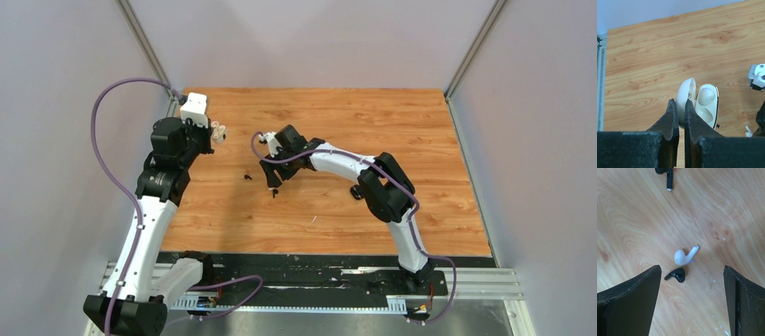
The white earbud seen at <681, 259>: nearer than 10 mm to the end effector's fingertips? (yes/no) No.
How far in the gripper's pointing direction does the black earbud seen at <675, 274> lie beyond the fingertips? 11 mm.
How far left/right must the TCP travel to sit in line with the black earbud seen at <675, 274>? 18 mm left.
